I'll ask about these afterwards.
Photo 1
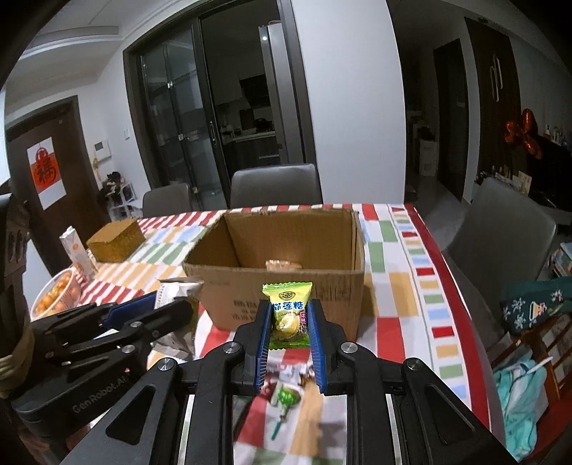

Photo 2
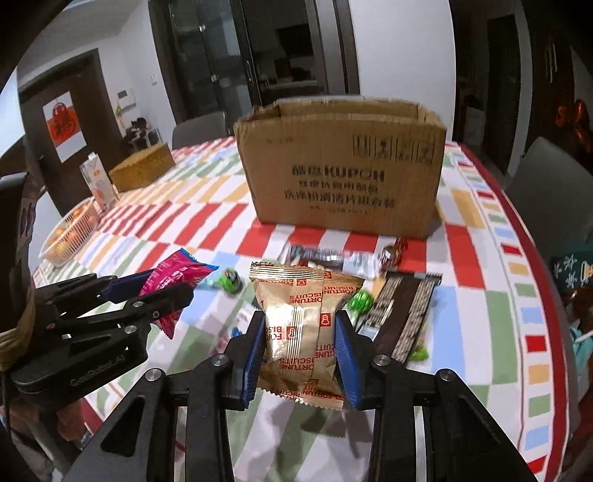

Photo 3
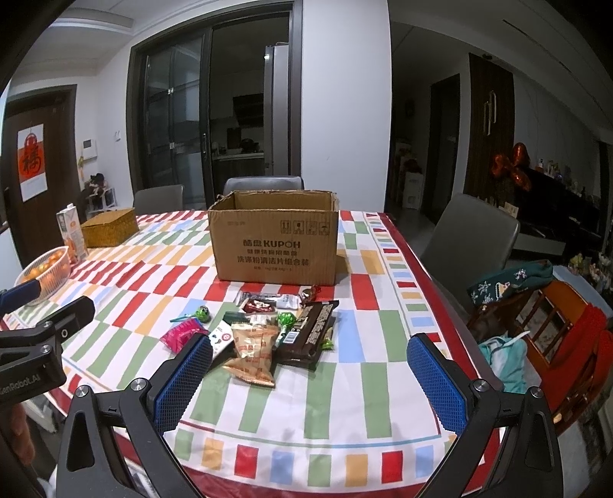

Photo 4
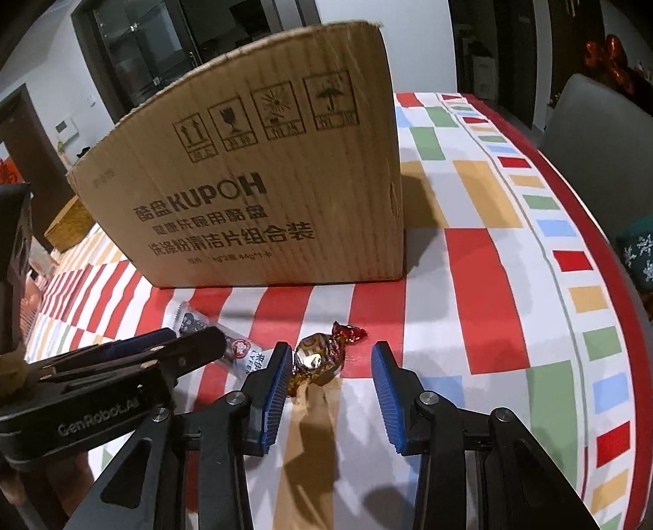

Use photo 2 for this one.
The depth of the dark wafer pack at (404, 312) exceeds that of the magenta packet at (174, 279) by three centimetres.
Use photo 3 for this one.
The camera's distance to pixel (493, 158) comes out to one hundred eighty centimetres.
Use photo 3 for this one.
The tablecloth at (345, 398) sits twenty-five centimetres from the camera.
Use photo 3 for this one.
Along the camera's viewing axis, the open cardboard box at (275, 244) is forty-one centimetres out.
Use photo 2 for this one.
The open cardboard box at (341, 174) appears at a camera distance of twenty-three centimetres.
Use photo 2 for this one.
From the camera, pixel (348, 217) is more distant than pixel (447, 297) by seven centimetres.
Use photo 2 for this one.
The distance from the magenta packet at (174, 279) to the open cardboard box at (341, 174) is nineteen centimetres.
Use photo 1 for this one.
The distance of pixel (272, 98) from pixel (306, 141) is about fifty centimetres.
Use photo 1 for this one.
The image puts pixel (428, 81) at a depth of two hundred sixteen centimetres.
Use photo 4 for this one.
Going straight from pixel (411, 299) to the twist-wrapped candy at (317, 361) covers seven centimetres.
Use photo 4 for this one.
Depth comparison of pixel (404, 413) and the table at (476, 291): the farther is the table at (476, 291).
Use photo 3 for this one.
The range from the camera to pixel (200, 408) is twenty-two centimetres.
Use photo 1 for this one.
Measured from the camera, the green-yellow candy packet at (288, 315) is twelve centimetres away.
